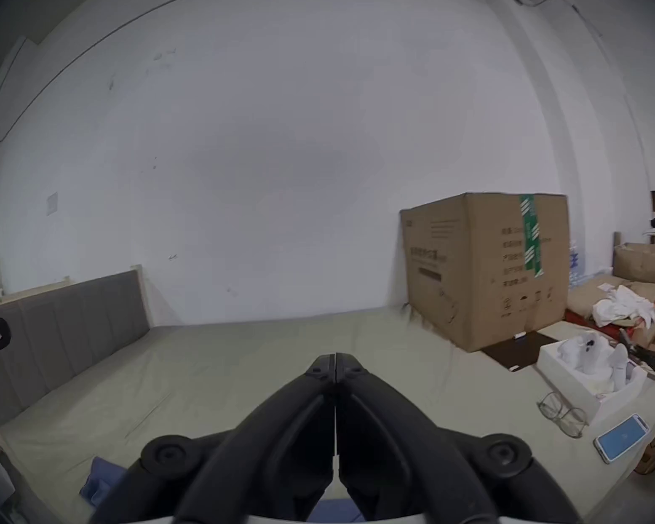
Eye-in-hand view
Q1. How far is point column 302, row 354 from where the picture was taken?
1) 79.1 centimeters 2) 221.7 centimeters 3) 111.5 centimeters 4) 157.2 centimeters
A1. 1) 79.1 centimeters

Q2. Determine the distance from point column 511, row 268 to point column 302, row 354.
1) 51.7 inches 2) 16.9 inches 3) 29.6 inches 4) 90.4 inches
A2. 3) 29.6 inches

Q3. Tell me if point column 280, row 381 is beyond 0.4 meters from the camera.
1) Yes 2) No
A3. 1) Yes

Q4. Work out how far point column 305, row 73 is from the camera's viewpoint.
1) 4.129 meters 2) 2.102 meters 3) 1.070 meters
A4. 3) 1.070 meters

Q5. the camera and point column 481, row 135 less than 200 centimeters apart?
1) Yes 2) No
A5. 1) Yes

